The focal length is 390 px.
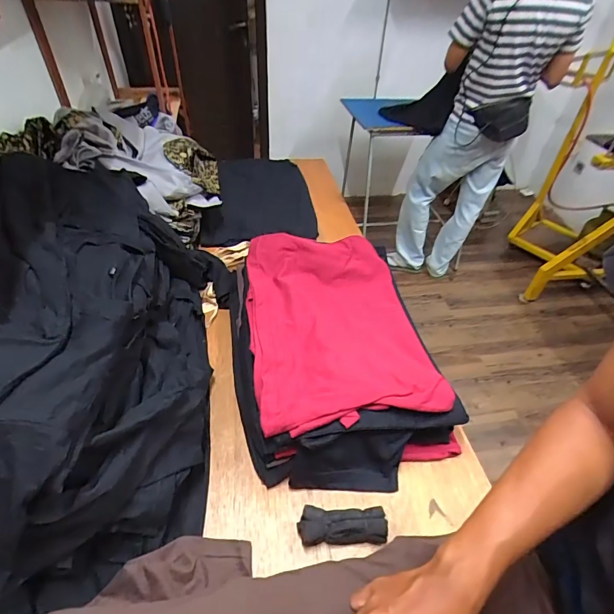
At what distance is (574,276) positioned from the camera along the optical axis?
218.9 cm

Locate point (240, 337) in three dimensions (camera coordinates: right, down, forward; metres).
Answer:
(-0.138, 0.063, 0.824)

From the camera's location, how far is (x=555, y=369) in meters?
1.89

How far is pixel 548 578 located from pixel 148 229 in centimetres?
81.9

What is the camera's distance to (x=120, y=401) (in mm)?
527

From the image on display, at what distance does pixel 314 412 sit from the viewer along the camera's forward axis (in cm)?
59.4

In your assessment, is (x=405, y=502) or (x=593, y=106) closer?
(x=405, y=502)

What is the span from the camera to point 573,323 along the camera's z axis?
217.9 centimetres

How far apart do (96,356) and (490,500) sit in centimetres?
46.9

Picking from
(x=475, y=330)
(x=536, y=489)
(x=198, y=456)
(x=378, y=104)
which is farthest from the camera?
(x=378, y=104)

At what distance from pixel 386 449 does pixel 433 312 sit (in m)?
1.59

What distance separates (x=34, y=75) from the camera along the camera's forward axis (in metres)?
1.13

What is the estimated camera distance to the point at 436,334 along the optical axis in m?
2.00

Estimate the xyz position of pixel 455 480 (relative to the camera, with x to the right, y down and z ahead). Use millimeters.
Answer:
(248, 288, 658)

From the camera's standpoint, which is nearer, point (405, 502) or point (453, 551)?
point (453, 551)

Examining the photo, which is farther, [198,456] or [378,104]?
[378,104]

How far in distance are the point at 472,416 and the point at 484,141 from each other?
125.0 cm

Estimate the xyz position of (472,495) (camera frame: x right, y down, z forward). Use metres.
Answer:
(0.268, 0.305, 0.639)

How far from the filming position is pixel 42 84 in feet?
3.82

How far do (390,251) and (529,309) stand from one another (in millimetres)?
857

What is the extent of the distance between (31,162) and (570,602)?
99.1cm

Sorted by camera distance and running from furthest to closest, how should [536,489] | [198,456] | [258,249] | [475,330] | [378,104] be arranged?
[378,104]
[475,330]
[258,249]
[198,456]
[536,489]

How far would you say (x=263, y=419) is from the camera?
60.7cm
